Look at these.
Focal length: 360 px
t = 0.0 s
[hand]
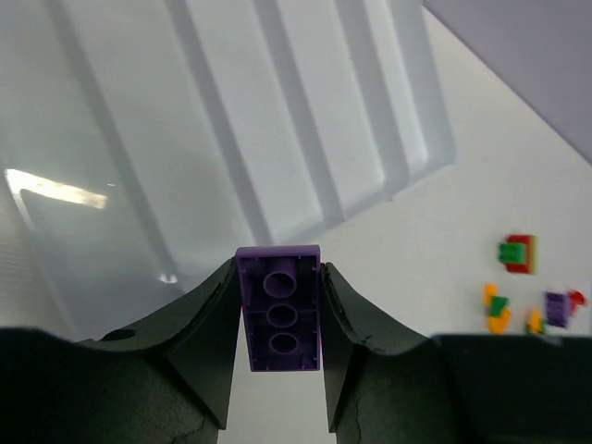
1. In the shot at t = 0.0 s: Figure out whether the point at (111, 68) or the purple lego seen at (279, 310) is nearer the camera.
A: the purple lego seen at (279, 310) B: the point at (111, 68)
A
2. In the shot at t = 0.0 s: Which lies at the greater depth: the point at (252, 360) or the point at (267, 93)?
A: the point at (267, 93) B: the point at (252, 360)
A
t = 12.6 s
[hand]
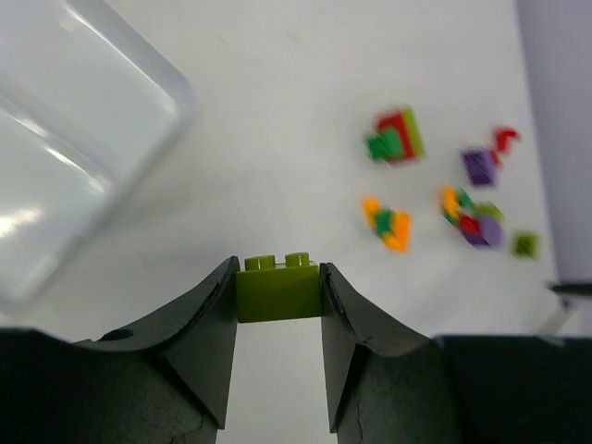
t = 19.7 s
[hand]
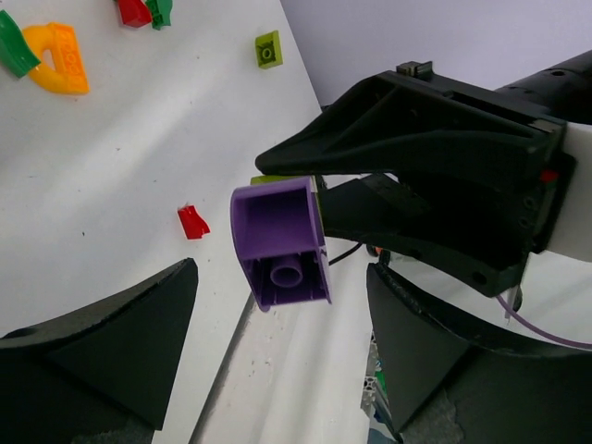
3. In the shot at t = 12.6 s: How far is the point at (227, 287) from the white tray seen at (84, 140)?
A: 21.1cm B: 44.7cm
A
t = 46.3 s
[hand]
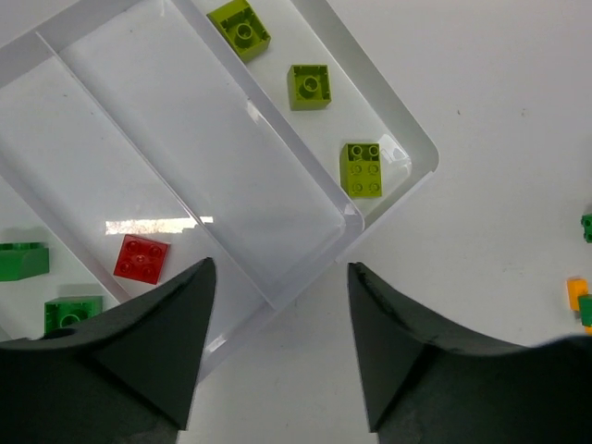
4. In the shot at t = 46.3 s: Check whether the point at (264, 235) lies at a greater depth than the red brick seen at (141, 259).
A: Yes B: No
A
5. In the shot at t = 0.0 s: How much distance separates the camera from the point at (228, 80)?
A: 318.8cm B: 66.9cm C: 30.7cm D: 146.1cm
C
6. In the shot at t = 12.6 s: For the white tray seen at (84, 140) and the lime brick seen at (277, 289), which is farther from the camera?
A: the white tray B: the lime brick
A
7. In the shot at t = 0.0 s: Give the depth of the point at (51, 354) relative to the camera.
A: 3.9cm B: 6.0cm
A
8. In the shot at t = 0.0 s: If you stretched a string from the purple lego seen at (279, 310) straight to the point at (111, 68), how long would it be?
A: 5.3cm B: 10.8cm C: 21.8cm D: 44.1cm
C
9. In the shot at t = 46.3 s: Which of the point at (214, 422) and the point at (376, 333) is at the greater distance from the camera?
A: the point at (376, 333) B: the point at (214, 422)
B
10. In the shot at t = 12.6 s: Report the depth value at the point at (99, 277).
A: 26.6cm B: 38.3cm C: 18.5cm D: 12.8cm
A
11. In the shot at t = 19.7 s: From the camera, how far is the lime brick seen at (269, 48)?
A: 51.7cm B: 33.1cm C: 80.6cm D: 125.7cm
A
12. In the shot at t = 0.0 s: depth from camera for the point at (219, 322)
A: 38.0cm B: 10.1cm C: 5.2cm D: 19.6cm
B
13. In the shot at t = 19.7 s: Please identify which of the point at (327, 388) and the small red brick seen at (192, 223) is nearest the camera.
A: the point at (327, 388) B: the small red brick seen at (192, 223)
B
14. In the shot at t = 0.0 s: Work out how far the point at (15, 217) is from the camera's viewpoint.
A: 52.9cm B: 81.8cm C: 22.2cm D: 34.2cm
C
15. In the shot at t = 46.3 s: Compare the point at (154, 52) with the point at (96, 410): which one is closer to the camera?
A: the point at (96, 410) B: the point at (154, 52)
A
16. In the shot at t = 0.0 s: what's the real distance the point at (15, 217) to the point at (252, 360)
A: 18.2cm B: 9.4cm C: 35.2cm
A
